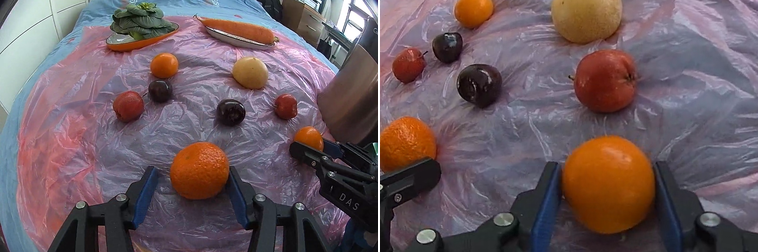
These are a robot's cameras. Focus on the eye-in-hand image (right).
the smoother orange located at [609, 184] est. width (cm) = 4
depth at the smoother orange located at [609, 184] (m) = 0.09
